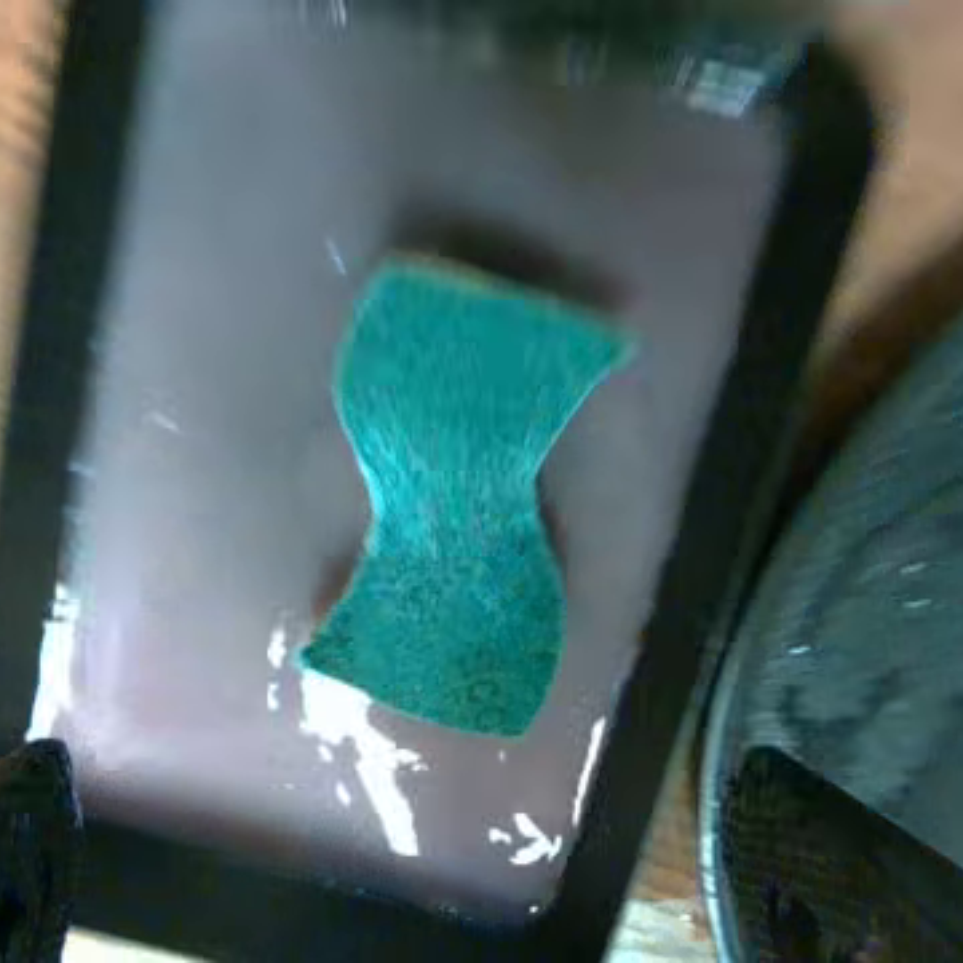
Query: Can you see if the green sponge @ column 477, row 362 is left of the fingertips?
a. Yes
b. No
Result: b
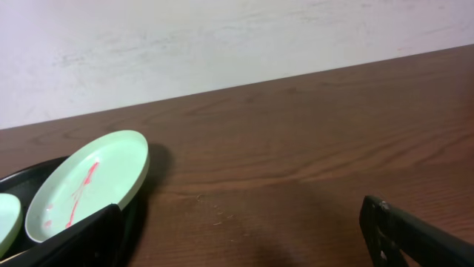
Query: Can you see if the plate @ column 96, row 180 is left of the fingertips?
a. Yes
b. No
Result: a
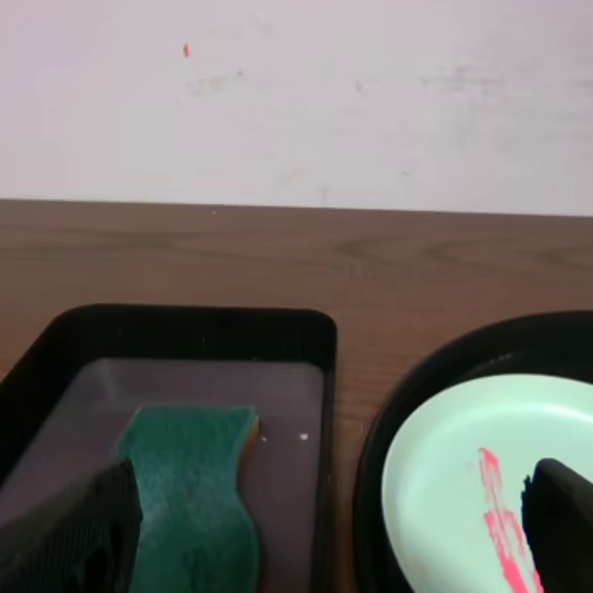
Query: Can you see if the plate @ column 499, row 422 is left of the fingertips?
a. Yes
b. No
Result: b
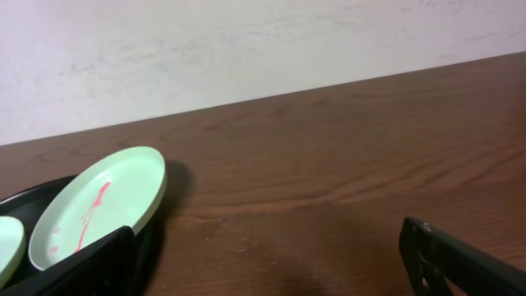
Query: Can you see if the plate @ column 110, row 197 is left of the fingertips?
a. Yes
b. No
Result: a
